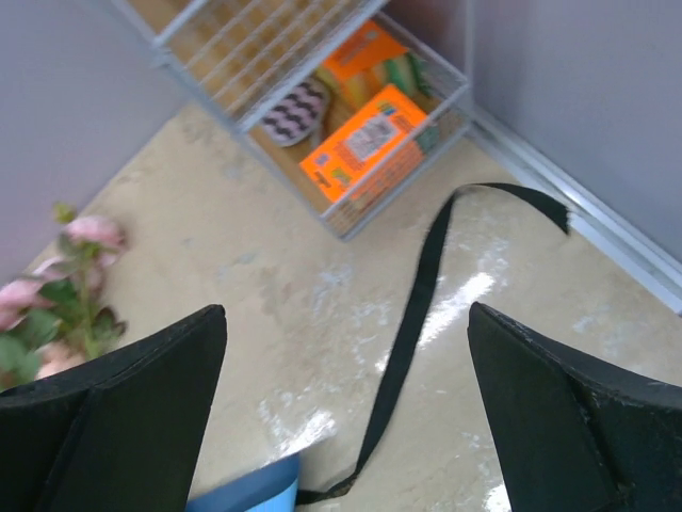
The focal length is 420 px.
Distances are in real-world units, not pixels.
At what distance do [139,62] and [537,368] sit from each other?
1.987 ft

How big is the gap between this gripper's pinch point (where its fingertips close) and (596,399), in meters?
0.090

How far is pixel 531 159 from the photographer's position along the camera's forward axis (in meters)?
0.464

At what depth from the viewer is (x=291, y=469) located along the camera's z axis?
422mm

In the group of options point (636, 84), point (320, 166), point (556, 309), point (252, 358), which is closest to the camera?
point (636, 84)

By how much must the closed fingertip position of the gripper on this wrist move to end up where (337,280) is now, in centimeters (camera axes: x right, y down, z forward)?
(-1.2, 0.2, 33.2)

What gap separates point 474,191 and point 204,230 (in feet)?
1.128

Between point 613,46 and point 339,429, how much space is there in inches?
16.18

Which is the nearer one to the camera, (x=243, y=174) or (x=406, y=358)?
(x=406, y=358)

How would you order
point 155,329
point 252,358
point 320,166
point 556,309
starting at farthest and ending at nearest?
1. point 155,329
2. point 252,358
3. point 320,166
4. point 556,309

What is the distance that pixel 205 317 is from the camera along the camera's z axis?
0.128m

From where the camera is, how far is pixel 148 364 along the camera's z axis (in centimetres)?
9.1

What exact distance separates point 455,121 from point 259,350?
1.110 feet

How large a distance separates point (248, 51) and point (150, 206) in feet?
1.353

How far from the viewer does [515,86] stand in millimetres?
411

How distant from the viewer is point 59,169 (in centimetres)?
56.3

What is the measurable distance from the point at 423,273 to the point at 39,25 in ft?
1.603

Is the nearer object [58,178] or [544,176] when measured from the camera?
[544,176]

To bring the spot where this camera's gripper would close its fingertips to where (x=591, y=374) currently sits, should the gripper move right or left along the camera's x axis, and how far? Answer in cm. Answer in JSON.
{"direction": "right", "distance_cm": 4.9}

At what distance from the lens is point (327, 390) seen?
0.458m

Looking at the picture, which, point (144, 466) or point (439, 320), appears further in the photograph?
point (439, 320)

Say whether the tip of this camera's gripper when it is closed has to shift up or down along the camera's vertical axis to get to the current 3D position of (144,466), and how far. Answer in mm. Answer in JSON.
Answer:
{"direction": "down", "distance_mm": 26}

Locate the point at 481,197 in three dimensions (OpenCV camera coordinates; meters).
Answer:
(0.142, -0.070, 0.452)

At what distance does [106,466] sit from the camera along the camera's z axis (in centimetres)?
7.6

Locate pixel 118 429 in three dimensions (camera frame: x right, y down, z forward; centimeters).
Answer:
(-4.5, 3.2, 8.0)

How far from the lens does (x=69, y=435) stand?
6.6cm

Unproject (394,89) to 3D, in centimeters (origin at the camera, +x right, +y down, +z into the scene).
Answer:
(4.8, -18.4, 44.3)
